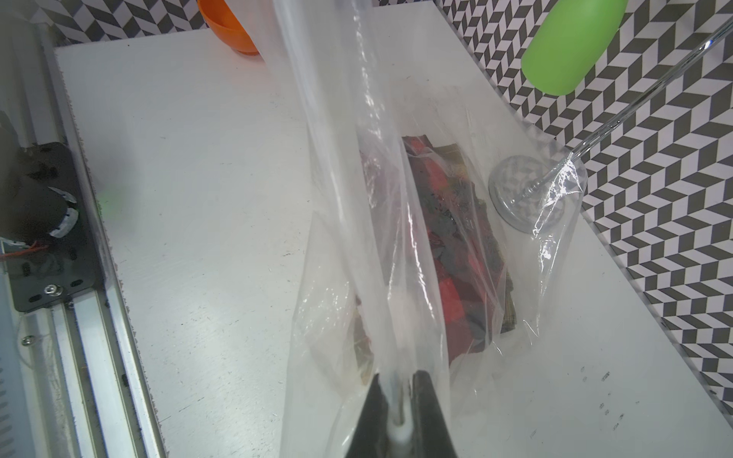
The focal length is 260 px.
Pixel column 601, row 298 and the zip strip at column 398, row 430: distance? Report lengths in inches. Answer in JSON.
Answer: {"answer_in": 22}
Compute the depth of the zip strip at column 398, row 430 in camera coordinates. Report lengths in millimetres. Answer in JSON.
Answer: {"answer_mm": 69}
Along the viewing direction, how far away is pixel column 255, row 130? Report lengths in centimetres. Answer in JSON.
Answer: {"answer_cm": 42}
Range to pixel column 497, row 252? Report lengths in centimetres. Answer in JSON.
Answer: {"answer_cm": 43}
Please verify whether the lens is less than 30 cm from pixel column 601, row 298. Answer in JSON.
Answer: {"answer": false}
